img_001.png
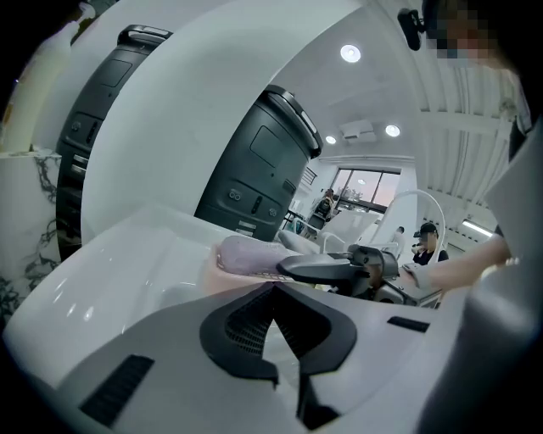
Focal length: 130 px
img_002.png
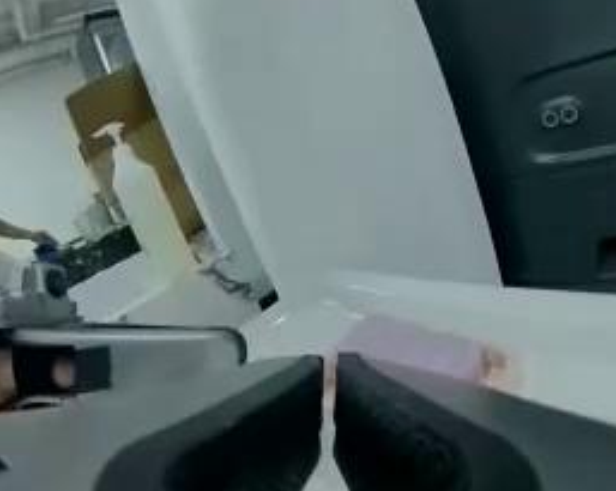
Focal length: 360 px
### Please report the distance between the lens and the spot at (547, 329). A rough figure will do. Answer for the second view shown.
185 mm

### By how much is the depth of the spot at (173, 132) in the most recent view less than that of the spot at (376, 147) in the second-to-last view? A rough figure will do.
3026 mm

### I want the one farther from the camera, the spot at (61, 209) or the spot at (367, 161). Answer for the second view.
the spot at (61, 209)

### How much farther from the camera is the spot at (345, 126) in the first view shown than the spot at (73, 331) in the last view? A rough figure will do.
4206 mm

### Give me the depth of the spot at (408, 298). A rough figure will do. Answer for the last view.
276 mm

